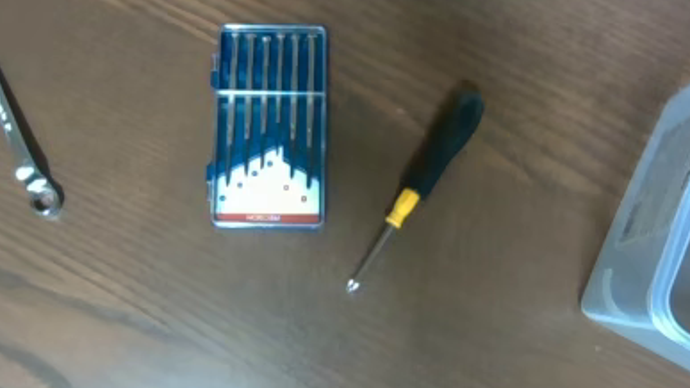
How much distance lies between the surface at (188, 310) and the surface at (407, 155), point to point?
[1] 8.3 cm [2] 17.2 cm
[2]

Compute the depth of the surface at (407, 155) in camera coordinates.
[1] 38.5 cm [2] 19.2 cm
[1]

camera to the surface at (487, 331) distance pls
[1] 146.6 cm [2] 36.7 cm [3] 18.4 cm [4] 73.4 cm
[2]

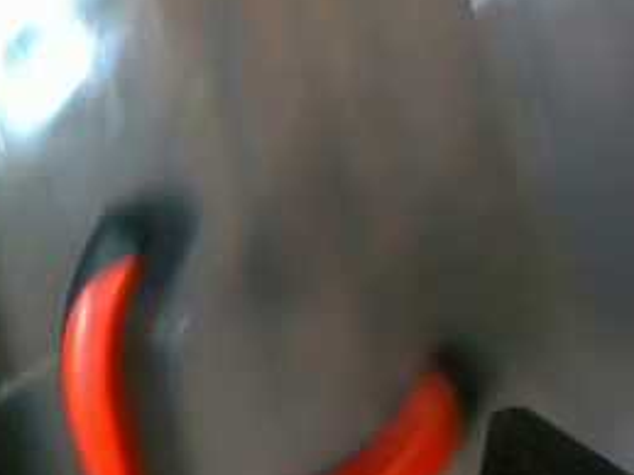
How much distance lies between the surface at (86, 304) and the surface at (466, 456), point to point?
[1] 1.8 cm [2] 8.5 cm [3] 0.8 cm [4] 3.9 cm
[2]

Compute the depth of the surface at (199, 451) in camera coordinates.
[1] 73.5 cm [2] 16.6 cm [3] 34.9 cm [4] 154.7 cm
[2]

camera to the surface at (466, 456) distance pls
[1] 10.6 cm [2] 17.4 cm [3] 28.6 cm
[2]

